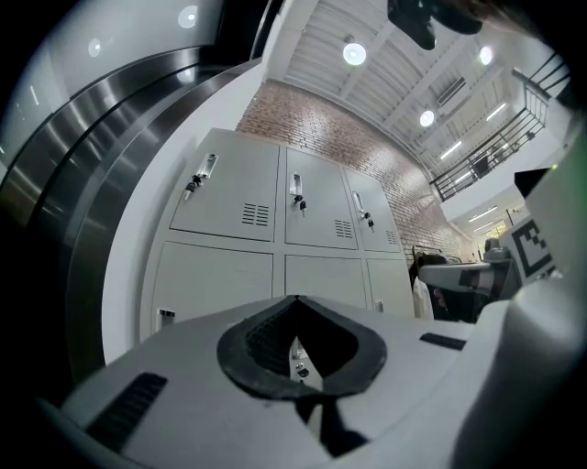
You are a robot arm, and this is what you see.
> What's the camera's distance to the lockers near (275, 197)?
That's 401 millimeters.
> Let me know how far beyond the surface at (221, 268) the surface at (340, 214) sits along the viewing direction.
198 millimeters more distance.
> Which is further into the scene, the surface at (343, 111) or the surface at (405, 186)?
It would be the surface at (343, 111).
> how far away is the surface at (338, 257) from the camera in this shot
About 401 millimeters.
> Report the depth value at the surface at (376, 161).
Roughly 1897 millimeters.
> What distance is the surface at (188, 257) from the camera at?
256 millimeters.
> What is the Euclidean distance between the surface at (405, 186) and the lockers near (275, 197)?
Best guess: 2763 millimeters.
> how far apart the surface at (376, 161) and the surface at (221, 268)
About 2509 millimeters.
